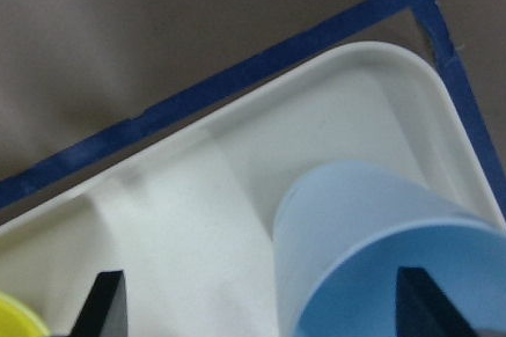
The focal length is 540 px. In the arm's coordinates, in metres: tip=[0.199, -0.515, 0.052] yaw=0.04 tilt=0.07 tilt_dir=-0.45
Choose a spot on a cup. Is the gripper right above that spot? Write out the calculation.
Cup: pixel (351, 222)
Spot straight below the gripper: (240, 218)
Offset right in the image ≈ 0.033 m
Offset up in the image ≈ 0.012 m
Image right, in the arm's axes = (cos(yaw), sin(yaw)) = (cos(0.04), sin(0.04)) = (0.999, 0.040)
Image up, in the arm's axes = (-sin(yaw), cos(yaw)) = (-0.040, 0.999)
Move = offset right × image right + offset up × image up = 0.033 × (0.999, 0.040) + 0.012 × (-0.040, 0.999) = (0.032, 0.013) m
Goal = tip + move = (0.199, -0.515) + (0.032, 0.013) = (0.231, -0.502) m
Length of the move = √(0.032² + 0.013²) = 0.035 m
Lined up (within 0.02 m)? 0.035 ≥ 0.02, so no
